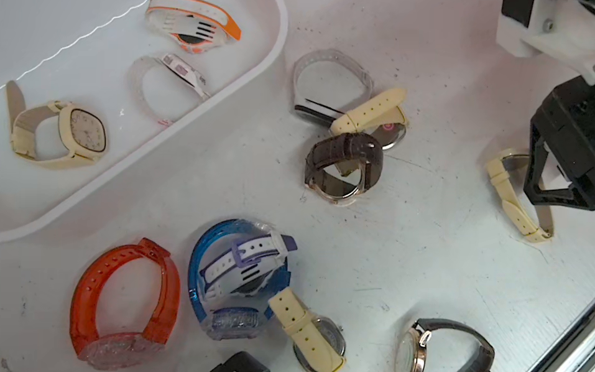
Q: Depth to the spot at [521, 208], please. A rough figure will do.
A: Roughly 29 cm.
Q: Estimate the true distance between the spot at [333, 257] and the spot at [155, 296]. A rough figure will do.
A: I get 13 cm.
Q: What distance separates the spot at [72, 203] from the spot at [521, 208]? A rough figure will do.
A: I'd say 30 cm.
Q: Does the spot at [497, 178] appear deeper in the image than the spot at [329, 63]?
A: no
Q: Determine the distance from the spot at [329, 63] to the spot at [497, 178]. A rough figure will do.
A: Roughly 17 cm.
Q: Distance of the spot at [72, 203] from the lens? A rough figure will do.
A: About 29 cm from the camera.
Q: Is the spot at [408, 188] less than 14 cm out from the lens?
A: no
